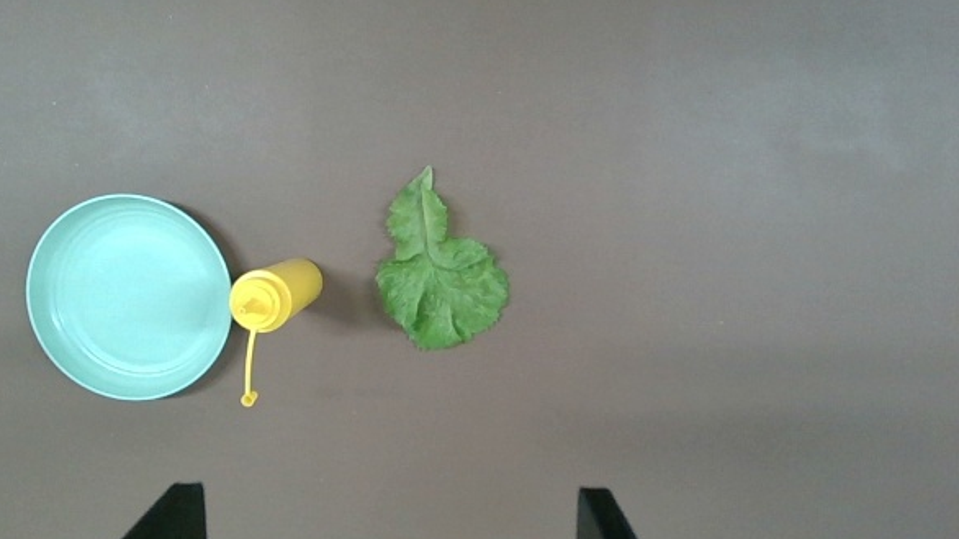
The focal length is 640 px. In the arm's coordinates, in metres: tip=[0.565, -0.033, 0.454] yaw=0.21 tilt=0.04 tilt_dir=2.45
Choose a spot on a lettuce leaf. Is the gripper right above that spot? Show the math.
Lettuce leaf: at (444, 285)
Where the gripper would land: (435, 295)
Error right in the picture ≈ 0.009 m
Error up in the picture ≈ 0.009 m
Picture right, in the arm's axes = (cos(yaw), sin(yaw)) = (cos(0.21), sin(0.21)) = (0.978, 0.208)
Picture up, in the arm's axes = (-sin(yaw), cos(yaw)) = (-0.208, 0.978)
Move = error right · picture right + error up · picture up = 0.009 · (0.978, 0.208) + 0.009 · (-0.208, 0.978) = (0.007, 0.011) m
New position = tip + move = (0.565, -0.033) + (0.007, 0.011) = (0.572, -0.022) m
Distance to move = √(0.007² + 0.011²) = 0.013 m
Lined up (within 0.02 m)? 0.013 < 0.02, so yes
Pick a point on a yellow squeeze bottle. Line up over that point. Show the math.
Yellow squeeze bottle: at (265, 297)
Where the gripper would land: (435, 295)
Error right in the picture ≈ -0.121 m
Error up in the picture ≈ 0.017 m
Picture right, in the arm's axes = (cos(yaw), sin(yaw)) = (cos(0.21), sin(0.21)) = (0.978, 0.208)
Picture up, in the arm's axes = (-sin(yaw), cos(yaw)) = (-0.208, 0.978)
Move = error right · picture right + error up · picture up = -0.121 · (0.978, 0.208) + 0.017 · (-0.208, 0.978) = (-0.122, -0.009) m
New position = tip + move = (0.565, -0.033) + (-0.122, -0.009) = (0.443, -0.042) m
Distance to move = √((-0.122)² + (-0.009)²) = 0.122 m
Lined up before the move (within 0.02 m)? 0.122 ≥ 0.02, so no
